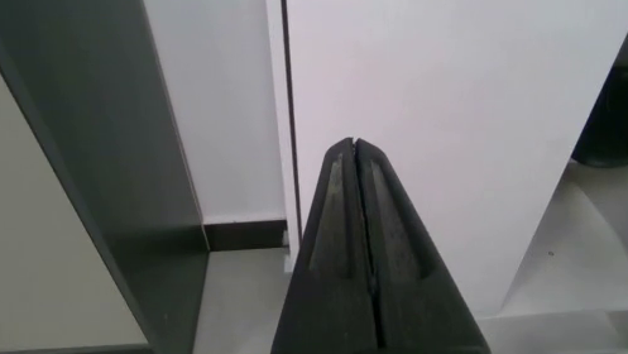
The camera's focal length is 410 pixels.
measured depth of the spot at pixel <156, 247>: 50.5 cm
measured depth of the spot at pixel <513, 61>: 28.0 cm
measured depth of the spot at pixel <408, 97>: 29.4 cm
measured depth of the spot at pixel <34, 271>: 40.2 cm
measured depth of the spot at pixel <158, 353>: 50.6 cm
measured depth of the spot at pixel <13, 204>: 34.8 cm
